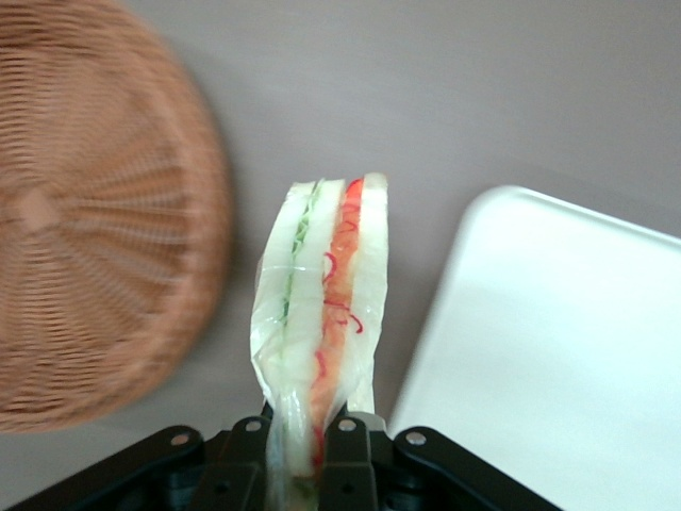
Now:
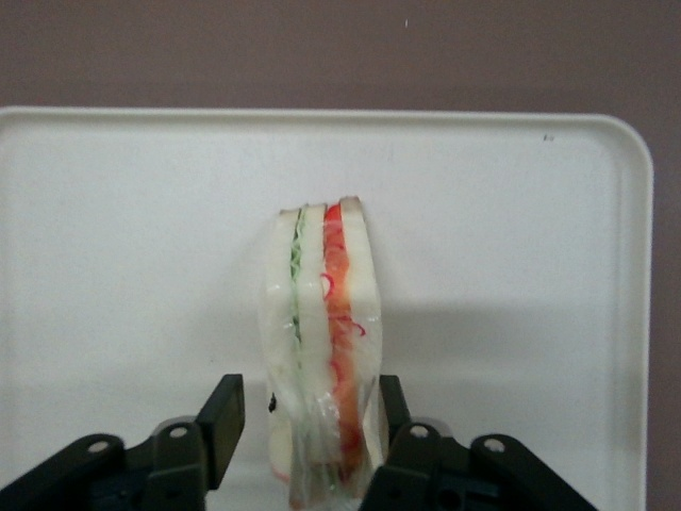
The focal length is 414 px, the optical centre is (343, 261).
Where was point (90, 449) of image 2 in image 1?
on the gripper
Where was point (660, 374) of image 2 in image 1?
out of view
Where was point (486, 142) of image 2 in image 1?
out of view
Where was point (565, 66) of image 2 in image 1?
out of view
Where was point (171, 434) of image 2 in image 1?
on the gripper
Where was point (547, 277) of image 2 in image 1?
out of view
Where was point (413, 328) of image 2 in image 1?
out of view
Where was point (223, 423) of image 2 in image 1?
on the gripper
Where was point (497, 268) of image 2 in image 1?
out of view
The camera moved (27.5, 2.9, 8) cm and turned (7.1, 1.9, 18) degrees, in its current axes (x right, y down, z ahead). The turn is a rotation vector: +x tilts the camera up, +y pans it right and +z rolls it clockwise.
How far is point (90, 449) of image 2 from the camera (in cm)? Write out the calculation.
Match in image 1: it moves with the camera, so can't triangulate
Depth by eye: about 10.4 cm
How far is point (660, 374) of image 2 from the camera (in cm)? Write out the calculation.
Match in image 1: out of view, so can't triangulate
Depth by eye: about 24.7 cm
